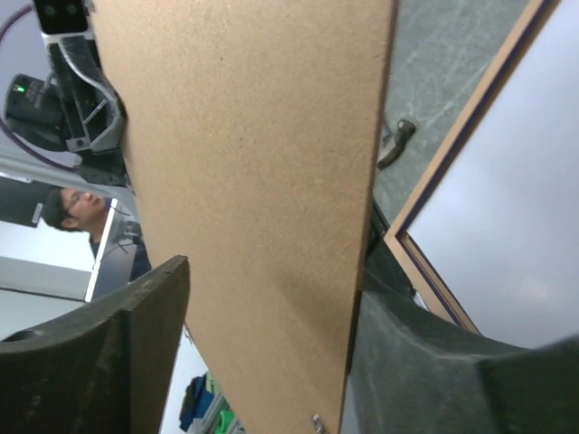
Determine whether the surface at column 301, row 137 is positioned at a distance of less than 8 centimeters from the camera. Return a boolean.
false

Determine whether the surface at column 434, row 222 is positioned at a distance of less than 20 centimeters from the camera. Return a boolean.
false

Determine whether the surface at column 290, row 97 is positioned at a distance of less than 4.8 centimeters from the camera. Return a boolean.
false

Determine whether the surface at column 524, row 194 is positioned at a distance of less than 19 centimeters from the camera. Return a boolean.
false

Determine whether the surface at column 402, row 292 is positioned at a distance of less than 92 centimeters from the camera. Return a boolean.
true

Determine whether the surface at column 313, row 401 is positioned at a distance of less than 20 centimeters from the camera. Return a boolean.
true

